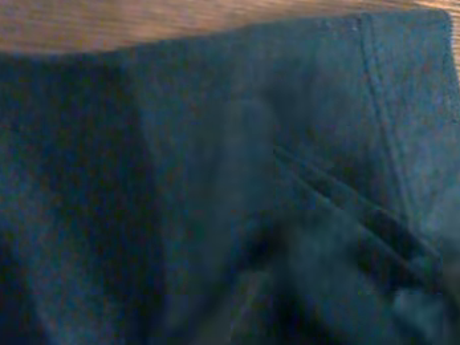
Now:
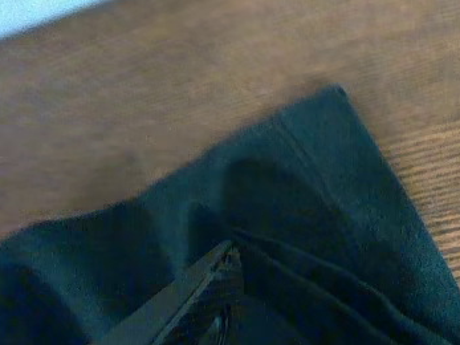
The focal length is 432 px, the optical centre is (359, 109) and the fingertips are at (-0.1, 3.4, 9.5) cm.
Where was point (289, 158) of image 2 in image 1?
[356, 76]
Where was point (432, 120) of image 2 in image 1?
out of view
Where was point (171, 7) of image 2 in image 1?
out of view
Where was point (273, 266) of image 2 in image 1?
[320, 200]
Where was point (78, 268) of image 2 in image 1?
[0, 139]
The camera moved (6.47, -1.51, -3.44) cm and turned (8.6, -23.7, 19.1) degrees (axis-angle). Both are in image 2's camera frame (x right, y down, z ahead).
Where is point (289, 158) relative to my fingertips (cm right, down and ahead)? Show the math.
Match in image 1: (356, 76)
Lens distortion: small
With the camera's turn undone = (356, 76) rotated by (-8.6, 23.7, -19.1) degrees = (541, 112)
Disparity in x = 541 - 289 = 252 px
Pixels from centre = 541 - 359 = 182 px
Depth = (focal length · move right - pixels from centre · move ahead) / disparity = (432 · 6.47 - 182 · (-3.44)) / 252 = (2795.04 - (-626.08)) / 252 = 3421.12 / 252 = 13.6 cm
Right of the camera = (x - centre x) · depth / focal length = (289 - 359) · 13.6 / 432 = -2.2 cm
Down from the camera = (y - centre y) · depth / focal length = (158 - 109) · 13.6 / 432 = 1.5 cm
From the fingertips = (right, down, depth) - fingertips = (-2.2, 1.5, 13.6) - (-0.1, 3.4, 9.5) = (-2.1, -1.9, 4.1) cm
Between the fingers? no
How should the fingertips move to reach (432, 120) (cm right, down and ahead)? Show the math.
Match in image 1: out of view, so can't triangulate
Depth ≈ 13.2 cm
Right of the camera = (x - centre x) · depth / focal length = (432 - 359) · 13.2 / 432 = 2.2 cm
Down from the camera = (y - centre y) · depth / focal length = (120 - 109) · 13.2 / 432 = 0.3 cm
From the fingertips = (right, down, depth) - fingertips = (2.2, 0.3, 13.2) - (-0.1, 3.4, 9.5) = (2.3, -3.1, 3.7) cm
Between the fingers? no
